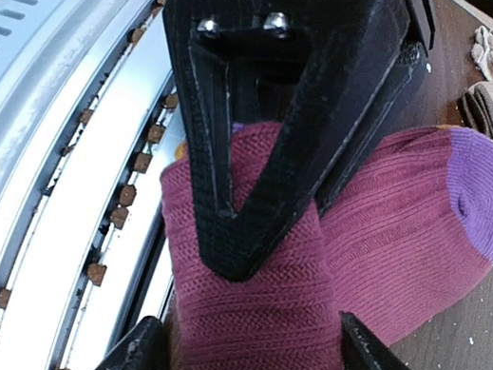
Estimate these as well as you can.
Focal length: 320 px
the sock at pixel (419, 227) horizontal side vs hand: right
the sock at pixel (419, 227) vertical displacement from end effector boresight, wrist camera: up by 0.6 inches
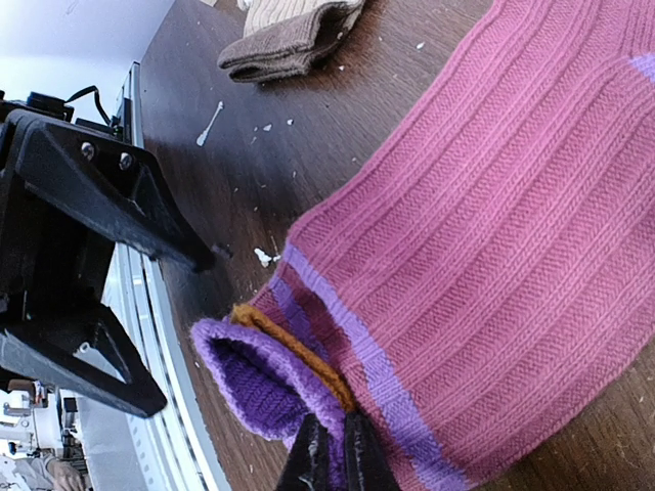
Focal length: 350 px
the sock at pixel (472, 281) horizontal side vs hand: right
the sock at pixel (472, 281) vertical displacement from end effector boresight, wrist camera: up by 1.9 inches
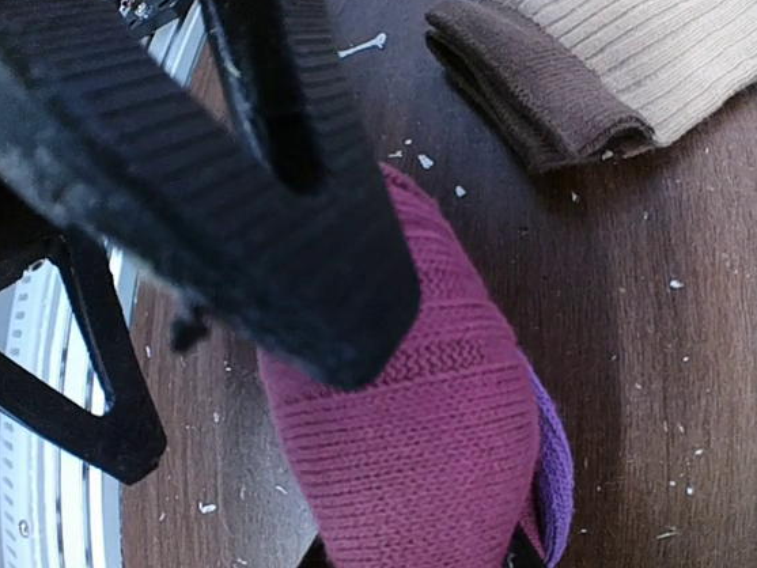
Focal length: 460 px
the brown cuff horizontal side vs hand: right
the brown cuff vertical displacement from end effector boresight, wrist camera: up by 3.4 inches
